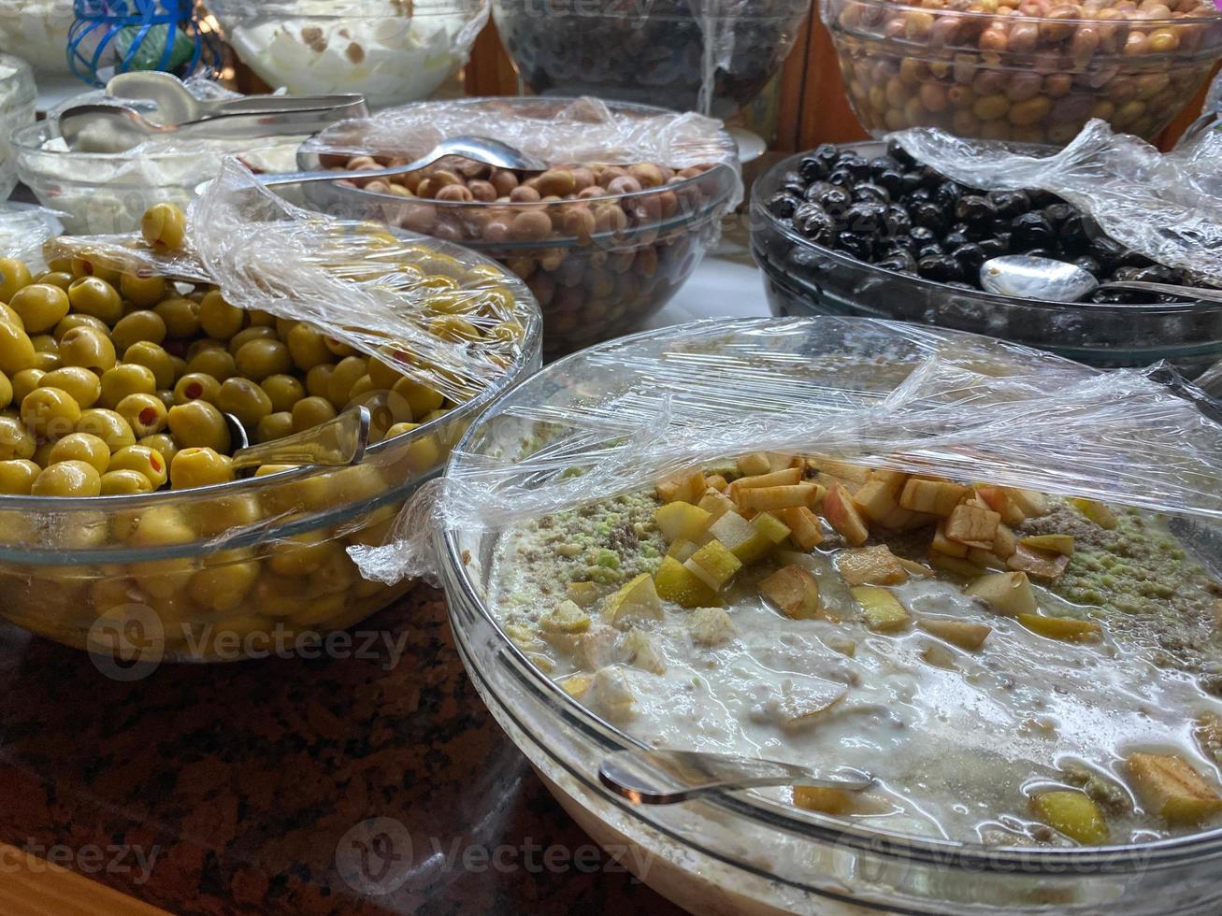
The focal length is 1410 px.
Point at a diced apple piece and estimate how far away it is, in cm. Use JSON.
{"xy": [1062, 628], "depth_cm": 53.4}
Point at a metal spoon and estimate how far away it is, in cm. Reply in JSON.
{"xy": [438, 151], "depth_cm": 82.6}
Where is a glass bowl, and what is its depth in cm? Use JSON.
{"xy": [566, 260], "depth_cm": 76.3}
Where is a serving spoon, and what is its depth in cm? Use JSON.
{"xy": [709, 775], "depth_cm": 44.1}
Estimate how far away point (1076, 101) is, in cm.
89.2
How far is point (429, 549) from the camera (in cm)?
53.4
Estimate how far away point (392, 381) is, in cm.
61.2
